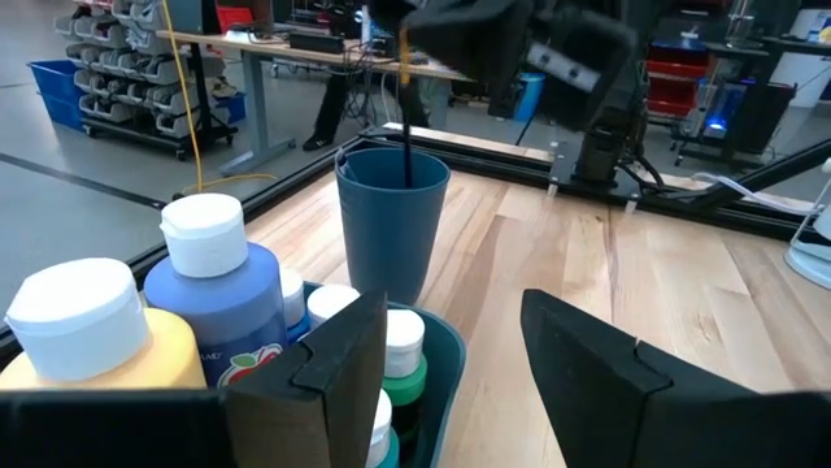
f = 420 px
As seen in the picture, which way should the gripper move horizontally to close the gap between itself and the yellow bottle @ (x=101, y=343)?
left
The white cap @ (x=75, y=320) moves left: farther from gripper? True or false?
true
